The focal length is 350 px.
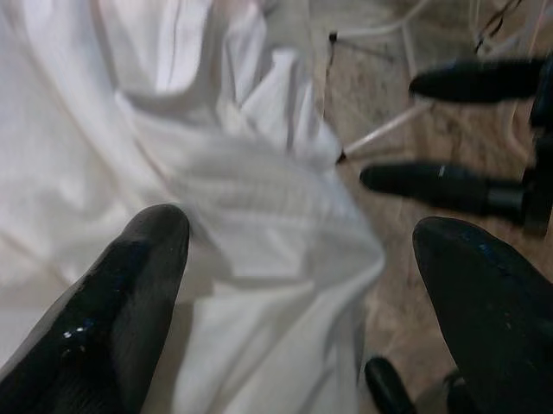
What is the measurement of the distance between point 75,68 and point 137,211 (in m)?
0.049

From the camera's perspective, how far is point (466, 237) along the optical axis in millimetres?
81

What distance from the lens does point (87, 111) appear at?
104 mm

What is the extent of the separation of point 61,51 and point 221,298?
9.3 cm

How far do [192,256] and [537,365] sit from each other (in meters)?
0.088

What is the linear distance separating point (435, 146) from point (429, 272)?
3.281 feet

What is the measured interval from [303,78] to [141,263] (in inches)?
7.11

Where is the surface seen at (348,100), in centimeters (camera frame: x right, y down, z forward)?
(20.3, -31.0, 102.7)

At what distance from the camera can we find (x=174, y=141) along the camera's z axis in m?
0.111

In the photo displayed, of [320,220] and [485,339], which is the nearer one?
[485,339]

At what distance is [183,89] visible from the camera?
128 millimetres

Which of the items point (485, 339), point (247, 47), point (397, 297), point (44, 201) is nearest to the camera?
point (485, 339)

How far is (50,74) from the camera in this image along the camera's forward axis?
107mm

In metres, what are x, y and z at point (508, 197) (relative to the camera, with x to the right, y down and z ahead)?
(0.112, -0.004, 0.170)

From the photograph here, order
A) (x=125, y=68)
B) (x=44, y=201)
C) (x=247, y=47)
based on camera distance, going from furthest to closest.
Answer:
(x=247, y=47) > (x=125, y=68) > (x=44, y=201)

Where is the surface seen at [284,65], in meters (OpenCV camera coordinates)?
(0.003, -0.079, 0.197)

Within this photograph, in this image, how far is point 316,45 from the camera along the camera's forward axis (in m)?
1.123

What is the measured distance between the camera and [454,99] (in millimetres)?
229

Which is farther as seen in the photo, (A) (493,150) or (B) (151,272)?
(A) (493,150)

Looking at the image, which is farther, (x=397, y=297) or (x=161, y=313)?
(x=397, y=297)

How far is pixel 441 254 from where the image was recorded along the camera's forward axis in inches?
3.48

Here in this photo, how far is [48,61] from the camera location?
108 mm

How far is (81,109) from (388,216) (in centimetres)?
85.3
